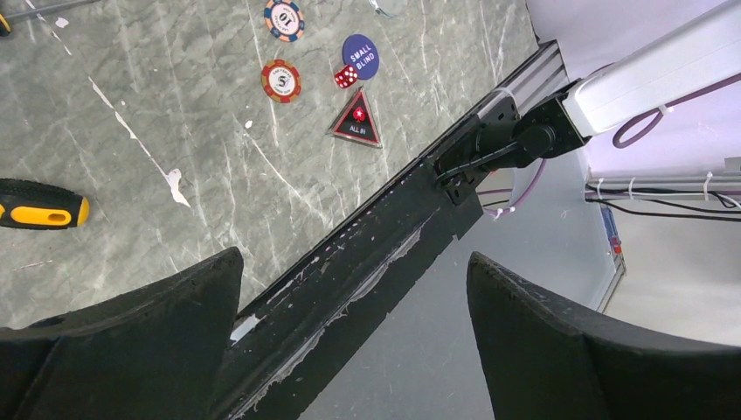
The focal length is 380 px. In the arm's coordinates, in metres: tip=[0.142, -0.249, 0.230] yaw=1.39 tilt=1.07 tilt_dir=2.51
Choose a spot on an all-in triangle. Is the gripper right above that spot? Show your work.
All-in triangle: pixel (353, 126)
Going straight down, the gripper lands at: (204, 236)
Gap right in the picture ≈ 0.145 m
Gap up in the picture ≈ 0.115 m
Picture right, in the arm's axes = (cos(yaw), sin(yaw)) = (cos(1.39), sin(1.39)) = (0.180, 0.984)
Picture up, in the arm's axes = (-sin(yaw), cos(yaw)) = (-0.984, 0.180)
Move = gap right × picture right + gap up × picture up = 0.145 × (0.180, 0.984) + 0.115 × (-0.984, 0.180) = (-0.087, 0.163) m
New position = tip + move = (0.142, -0.249) + (-0.087, 0.163) = (0.055, -0.086) m
Distance to move = √((-0.087)² + 0.163²) = 0.185 m
Lined up (within 0.02 m)? 0.185 ≥ 0.02, so no
